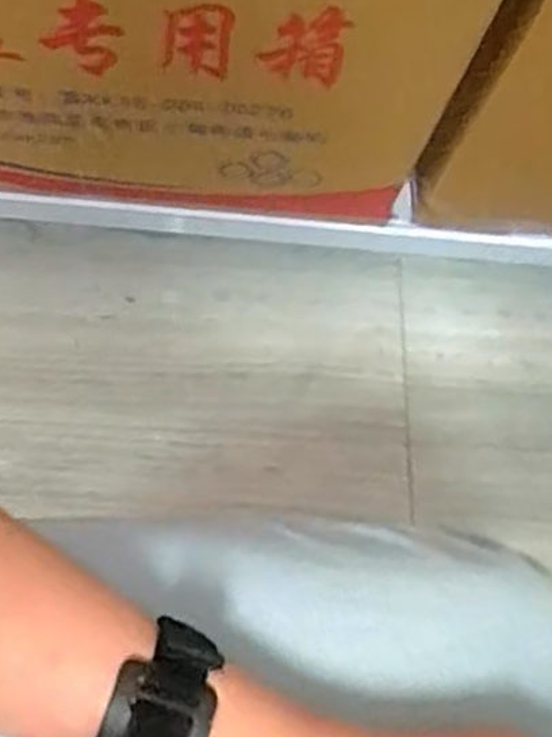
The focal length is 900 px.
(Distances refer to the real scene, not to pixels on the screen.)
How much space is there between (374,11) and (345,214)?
315 mm

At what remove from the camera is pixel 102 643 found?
0.327m

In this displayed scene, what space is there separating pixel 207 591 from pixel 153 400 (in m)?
0.617

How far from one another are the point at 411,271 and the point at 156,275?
29.4 cm

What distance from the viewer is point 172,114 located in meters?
0.720

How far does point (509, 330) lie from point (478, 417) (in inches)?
4.29

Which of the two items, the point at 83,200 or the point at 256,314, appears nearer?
the point at 83,200

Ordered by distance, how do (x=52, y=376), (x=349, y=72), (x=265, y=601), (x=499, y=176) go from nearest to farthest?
(x=265, y=601)
(x=349, y=72)
(x=499, y=176)
(x=52, y=376)

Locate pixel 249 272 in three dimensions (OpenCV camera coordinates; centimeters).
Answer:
(-3.1, -11.2, 104.3)

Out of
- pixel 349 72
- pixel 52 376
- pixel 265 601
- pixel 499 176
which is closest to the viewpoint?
pixel 265 601

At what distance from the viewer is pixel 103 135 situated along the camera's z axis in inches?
29.90

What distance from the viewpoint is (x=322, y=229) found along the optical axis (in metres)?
0.925

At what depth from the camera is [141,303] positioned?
1015mm

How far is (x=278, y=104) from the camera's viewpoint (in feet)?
2.298

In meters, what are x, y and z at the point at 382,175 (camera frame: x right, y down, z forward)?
(0.095, -0.173, 0.807)

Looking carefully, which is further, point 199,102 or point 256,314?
point 256,314

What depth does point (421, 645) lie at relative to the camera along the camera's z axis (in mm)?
393

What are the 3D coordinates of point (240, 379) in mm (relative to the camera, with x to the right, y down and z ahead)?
(-40, 10, 1010)

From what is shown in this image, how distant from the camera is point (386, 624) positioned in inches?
15.56

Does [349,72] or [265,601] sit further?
[349,72]

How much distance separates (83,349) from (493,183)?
1.524 ft

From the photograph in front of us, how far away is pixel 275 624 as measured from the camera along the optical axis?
387 mm

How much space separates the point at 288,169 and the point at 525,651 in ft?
1.650
